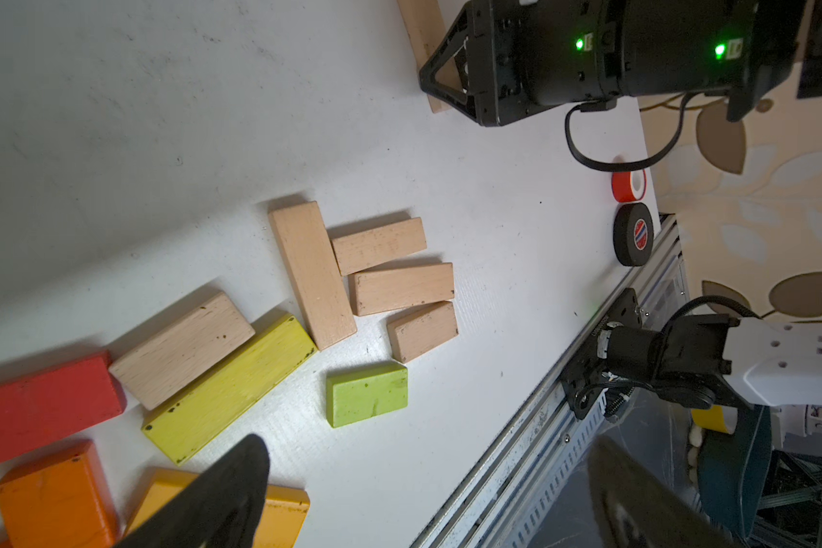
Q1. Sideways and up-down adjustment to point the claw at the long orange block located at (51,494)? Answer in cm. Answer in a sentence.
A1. Jog 17.1 cm to the left and 6.3 cm down.

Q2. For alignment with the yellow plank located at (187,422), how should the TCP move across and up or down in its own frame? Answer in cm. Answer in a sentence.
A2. The alignment correction needed for the yellow plank located at (187,422) in the end effector's frame is 13.1 cm to the left and 6.0 cm down.

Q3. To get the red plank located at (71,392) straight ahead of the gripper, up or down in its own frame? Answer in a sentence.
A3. For pointing at the red plank located at (71,392), the required vertical shift in the gripper's frame is down.

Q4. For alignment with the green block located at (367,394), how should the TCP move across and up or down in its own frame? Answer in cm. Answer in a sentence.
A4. The in-plane displacement from the gripper axis to the green block located at (367,394) amounts to 4.4 cm to the left and 9.2 cm down.

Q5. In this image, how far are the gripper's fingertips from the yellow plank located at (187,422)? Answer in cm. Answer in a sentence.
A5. The gap is 15.5 cm.

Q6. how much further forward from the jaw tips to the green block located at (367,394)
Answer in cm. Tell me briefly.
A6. Approximately 10.7 cm.

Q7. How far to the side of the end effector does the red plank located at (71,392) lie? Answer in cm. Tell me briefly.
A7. Should be 16.5 cm to the left.

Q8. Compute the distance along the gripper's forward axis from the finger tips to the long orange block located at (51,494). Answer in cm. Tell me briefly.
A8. Roughly 2.5 cm.

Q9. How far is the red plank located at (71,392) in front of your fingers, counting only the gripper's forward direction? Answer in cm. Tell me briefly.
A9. Roughly 4.6 cm ahead of the tips.

